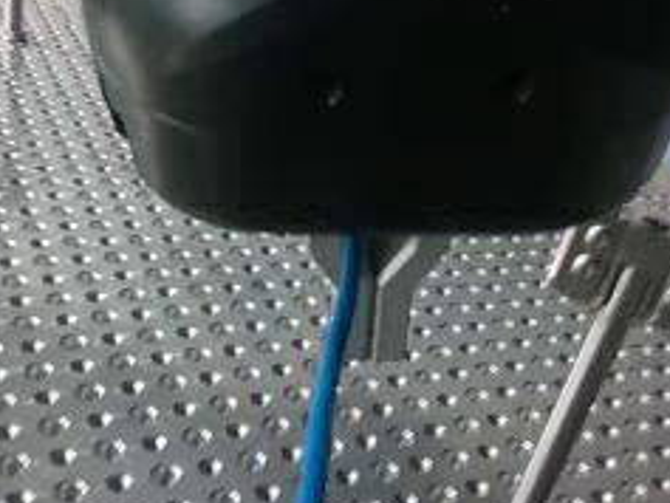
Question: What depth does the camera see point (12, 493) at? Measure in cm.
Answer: Roughly 24.0 cm.

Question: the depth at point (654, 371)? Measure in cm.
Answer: Roughly 37.2 cm.

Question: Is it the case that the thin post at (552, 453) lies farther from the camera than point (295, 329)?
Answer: Nope.

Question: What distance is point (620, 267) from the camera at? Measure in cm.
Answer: Roughly 18.2 cm.

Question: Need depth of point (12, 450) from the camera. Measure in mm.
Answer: Roughly 253 mm.

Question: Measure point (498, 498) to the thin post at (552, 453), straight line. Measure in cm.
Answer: Roughly 8.2 cm.

